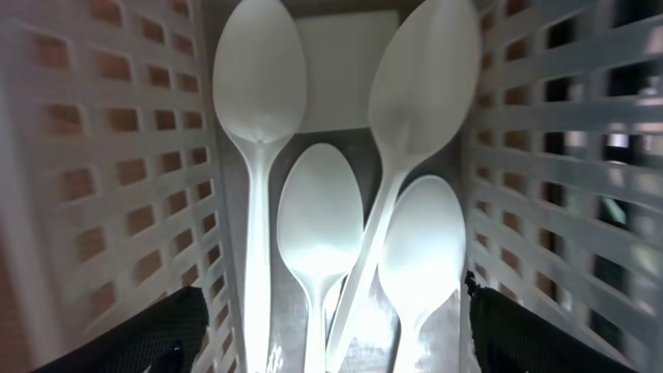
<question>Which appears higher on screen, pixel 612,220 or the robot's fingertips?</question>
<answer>pixel 612,220</answer>
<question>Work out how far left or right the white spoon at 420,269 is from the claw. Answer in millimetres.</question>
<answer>40 mm to the right</answer>
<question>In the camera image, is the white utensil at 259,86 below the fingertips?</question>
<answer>no</answer>
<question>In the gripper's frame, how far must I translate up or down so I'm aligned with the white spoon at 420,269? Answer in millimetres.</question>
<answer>29 mm down</answer>
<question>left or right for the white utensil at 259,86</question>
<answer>left</answer>
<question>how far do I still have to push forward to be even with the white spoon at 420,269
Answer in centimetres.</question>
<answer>approximately 5.0 cm</answer>
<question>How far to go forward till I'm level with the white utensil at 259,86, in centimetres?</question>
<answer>approximately 7.0 cm</answer>
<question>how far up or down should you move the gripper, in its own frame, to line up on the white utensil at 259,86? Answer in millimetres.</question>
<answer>49 mm up</answer>
